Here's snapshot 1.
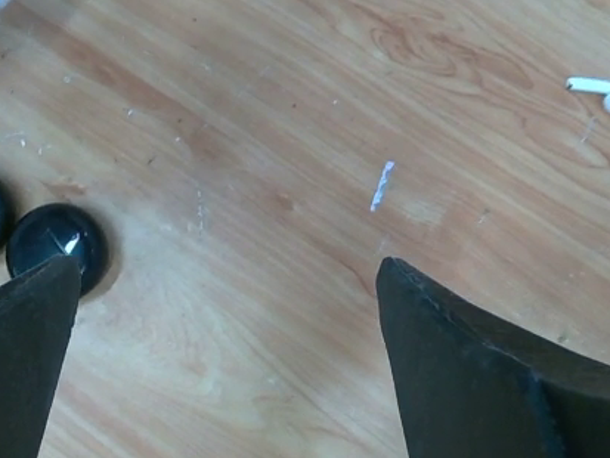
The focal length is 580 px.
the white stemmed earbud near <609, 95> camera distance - 0.280 meters
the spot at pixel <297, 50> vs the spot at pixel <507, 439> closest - the spot at pixel <507, 439>
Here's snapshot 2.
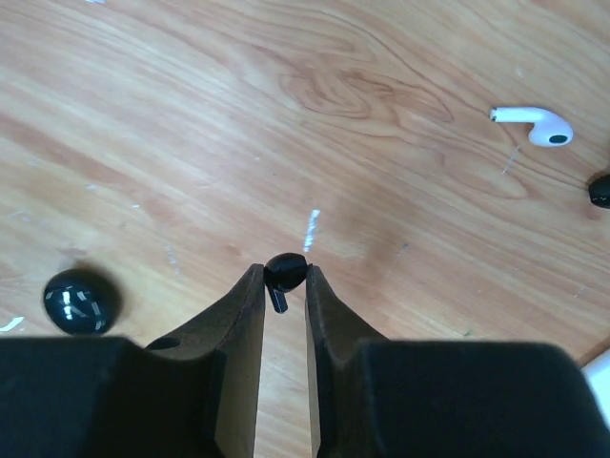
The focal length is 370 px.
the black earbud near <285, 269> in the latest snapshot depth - 0.141 meters
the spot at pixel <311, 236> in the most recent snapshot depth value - 0.205 meters
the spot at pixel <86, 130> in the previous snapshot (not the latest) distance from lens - 0.286 meters
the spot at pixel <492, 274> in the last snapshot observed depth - 0.194 meters
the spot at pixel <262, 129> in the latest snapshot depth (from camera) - 0.187 meters
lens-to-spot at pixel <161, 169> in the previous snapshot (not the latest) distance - 0.285 meters
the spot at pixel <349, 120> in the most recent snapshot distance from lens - 0.178 meters
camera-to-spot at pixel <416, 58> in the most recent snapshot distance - 0.163 meters
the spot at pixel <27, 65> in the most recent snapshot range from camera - 0.197 meters
